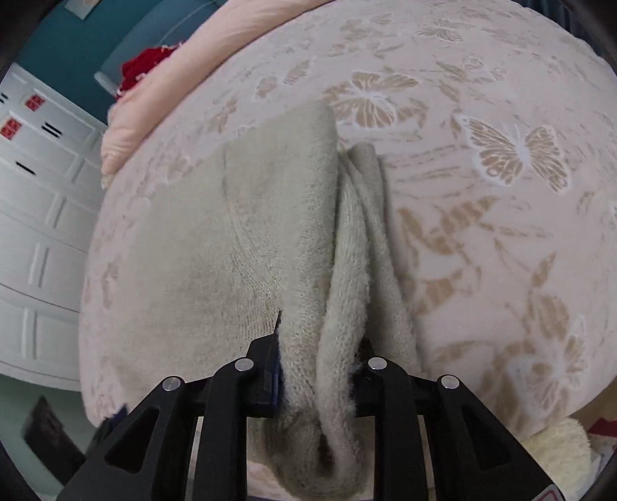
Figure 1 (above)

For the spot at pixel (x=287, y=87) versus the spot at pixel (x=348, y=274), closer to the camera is the spot at pixel (x=348, y=274).
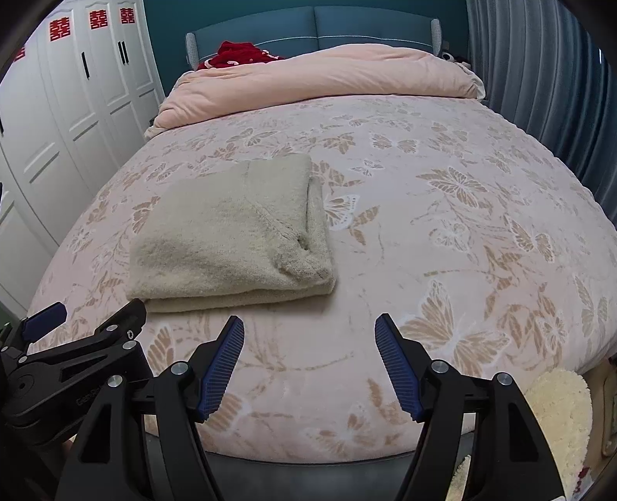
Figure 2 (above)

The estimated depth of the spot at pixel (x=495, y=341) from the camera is nineteen centimetres.
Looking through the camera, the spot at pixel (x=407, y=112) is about seventy-one centimetres away.
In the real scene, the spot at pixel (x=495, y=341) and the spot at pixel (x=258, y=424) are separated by twenty-five centimetres, point to point.
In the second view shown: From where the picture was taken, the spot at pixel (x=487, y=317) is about twenty-one centimetres away.
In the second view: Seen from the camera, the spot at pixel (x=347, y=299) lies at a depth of twenty-five centimetres.
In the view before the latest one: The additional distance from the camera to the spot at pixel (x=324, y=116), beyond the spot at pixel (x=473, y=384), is five centimetres.
